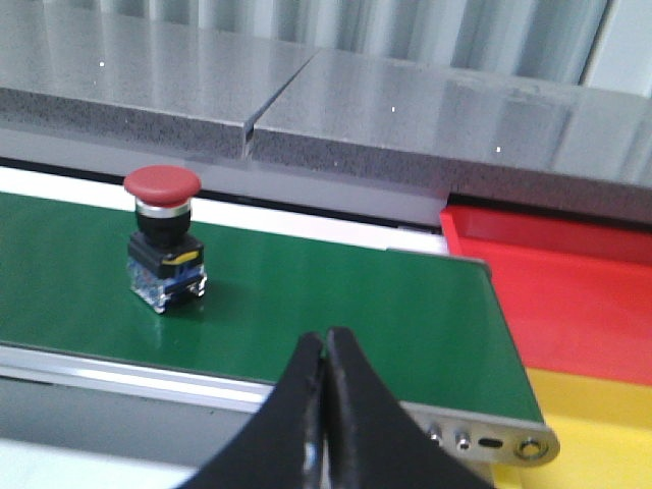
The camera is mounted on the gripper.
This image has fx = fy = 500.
<question>What's the range from the camera to the red button located at (164, 185), in cm?</question>
<answer>Its depth is about 25.7 cm.</answer>
<question>Check whether the end effector's approach axis comes within 4.3 cm of the red button located at (164, 185).</question>
<answer>No.</answer>
